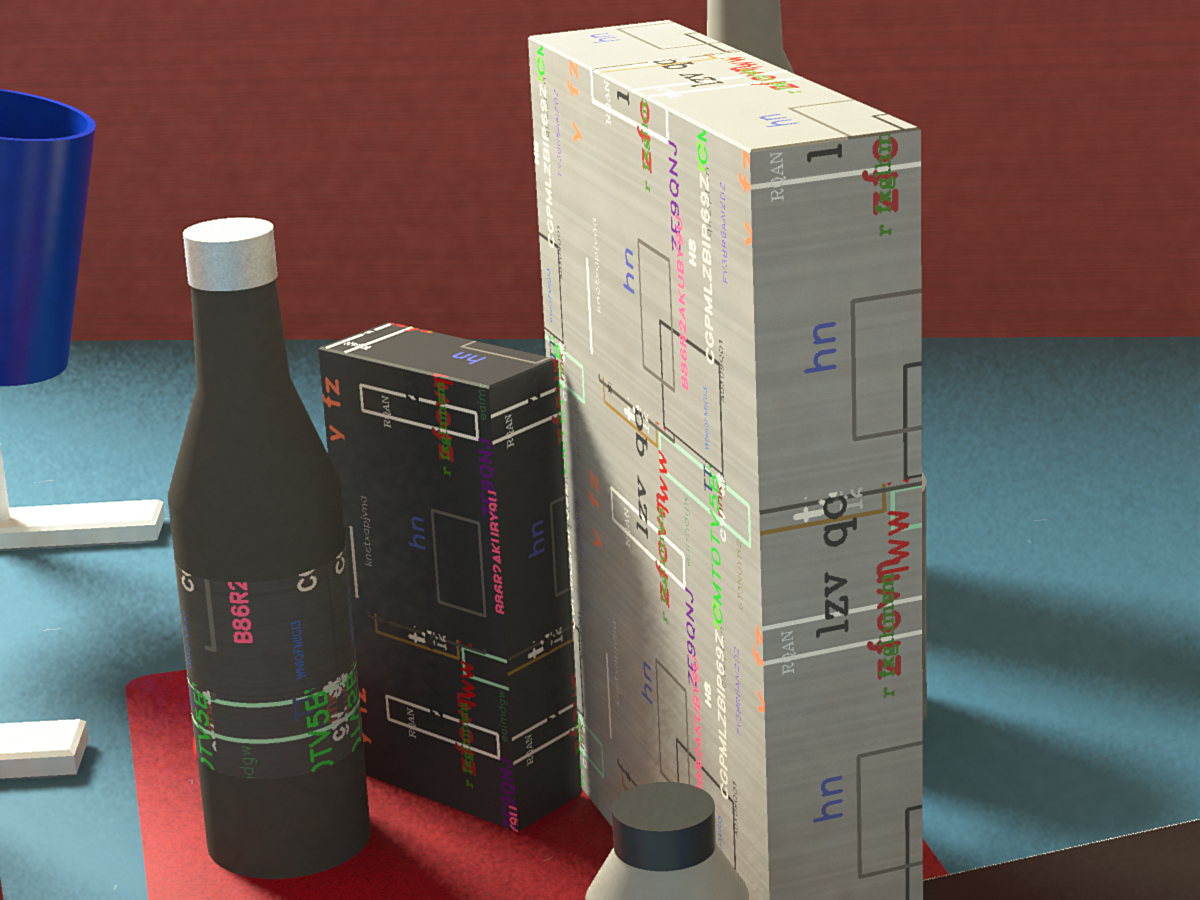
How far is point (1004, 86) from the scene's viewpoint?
1398 mm

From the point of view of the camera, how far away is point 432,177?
57.52 inches

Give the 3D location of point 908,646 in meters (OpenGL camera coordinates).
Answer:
(0.094, -0.060, -0.762)

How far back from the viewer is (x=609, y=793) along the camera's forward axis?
36.04 inches

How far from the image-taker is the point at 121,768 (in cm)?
98.8

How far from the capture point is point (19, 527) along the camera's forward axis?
1.206m

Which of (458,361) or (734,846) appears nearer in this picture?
(734,846)

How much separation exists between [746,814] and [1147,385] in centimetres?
64.7

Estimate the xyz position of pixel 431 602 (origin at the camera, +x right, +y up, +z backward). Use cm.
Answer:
(-6.1, -5.5, -91.2)

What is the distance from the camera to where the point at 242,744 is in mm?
879

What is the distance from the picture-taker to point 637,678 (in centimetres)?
86.2

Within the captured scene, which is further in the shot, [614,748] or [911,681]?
[614,748]

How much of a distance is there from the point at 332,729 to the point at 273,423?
11.4 centimetres

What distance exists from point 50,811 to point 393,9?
618 millimetres

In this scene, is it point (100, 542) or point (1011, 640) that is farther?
point (100, 542)

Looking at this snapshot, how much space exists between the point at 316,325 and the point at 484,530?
0.642m

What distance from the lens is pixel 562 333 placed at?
0.880 m

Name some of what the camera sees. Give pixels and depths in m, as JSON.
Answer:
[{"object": "bottle", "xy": [263, 582], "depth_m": 0.857}]
